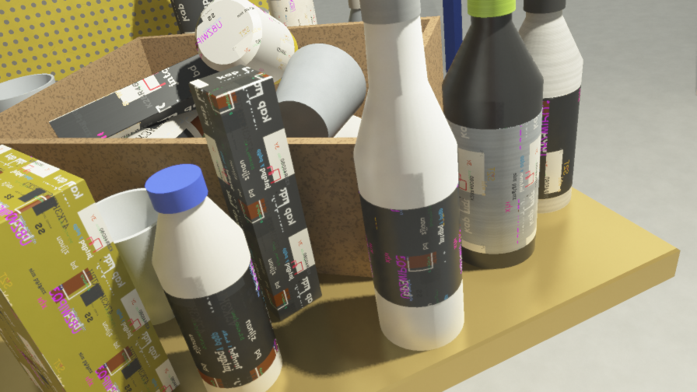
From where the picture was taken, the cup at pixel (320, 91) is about 17 inches away.
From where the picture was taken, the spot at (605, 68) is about 88 inches away.
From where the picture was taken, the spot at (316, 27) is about 25 inches away.
